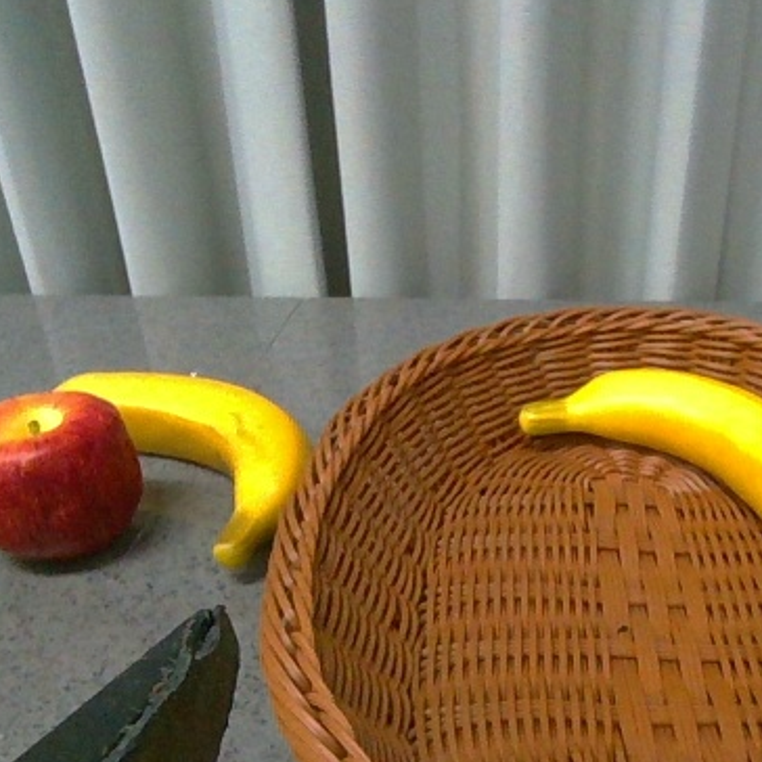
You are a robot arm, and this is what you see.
How far does the camera sit from the red apple at pixel (x=49, y=459)? Give it in inches. Reply in plain English. Roughly 13.0 in from the viewpoint.
Looking at this frame, should the TCP go left to align with the red apple at pixel (x=49, y=459)? (Y/N) Y.
How close are the fingertips to the banana at pixel (x=220, y=426), distance-wise? Give it in inches. Reply in plain English. The banana at pixel (x=220, y=426) is 12.6 in away.
